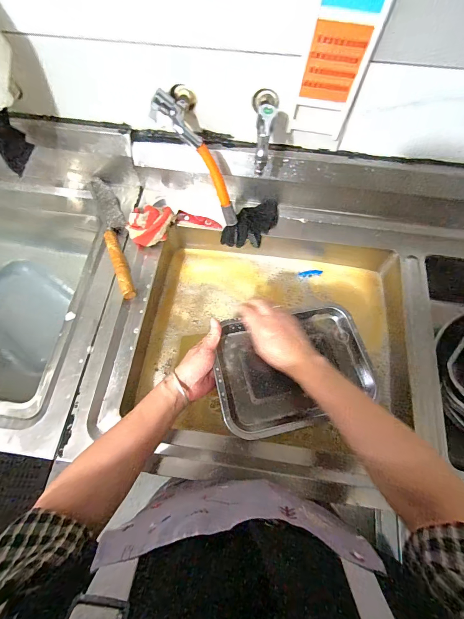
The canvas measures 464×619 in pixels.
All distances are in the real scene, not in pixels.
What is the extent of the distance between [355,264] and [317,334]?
0.25 meters

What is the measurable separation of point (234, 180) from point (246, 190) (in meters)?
0.04

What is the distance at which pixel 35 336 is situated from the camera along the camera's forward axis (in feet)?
2.39

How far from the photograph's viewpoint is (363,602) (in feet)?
0.68

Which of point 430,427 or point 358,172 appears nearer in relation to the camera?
point 430,427

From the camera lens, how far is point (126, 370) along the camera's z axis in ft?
1.80

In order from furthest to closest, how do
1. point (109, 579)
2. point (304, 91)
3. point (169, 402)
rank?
1. point (304, 91)
2. point (169, 402)
3. point (109, 579)

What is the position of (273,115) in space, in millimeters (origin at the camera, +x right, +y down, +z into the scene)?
(63, -294, 465)

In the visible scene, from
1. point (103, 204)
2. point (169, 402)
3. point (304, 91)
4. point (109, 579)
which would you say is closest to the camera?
point (109, 579)

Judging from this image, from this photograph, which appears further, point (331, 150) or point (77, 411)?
point (331, 150)

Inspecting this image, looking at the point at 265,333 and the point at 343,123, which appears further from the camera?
the point at 343,123

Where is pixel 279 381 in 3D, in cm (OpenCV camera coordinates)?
(7.8, 11.8, 50.1)

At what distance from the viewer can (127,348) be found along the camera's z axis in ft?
1.84

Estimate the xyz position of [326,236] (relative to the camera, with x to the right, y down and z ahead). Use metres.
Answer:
(0.220, -0.170, 0.712)

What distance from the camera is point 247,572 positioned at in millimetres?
222

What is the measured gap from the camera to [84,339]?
0.57 meters

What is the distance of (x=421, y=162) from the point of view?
23.91 inches

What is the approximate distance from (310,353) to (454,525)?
0.794 ft

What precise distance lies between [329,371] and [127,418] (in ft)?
0.96

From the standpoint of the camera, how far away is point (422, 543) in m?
0.27

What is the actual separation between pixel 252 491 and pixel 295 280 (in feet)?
1.66

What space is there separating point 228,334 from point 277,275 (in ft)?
0.93

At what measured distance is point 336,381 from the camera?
438mm
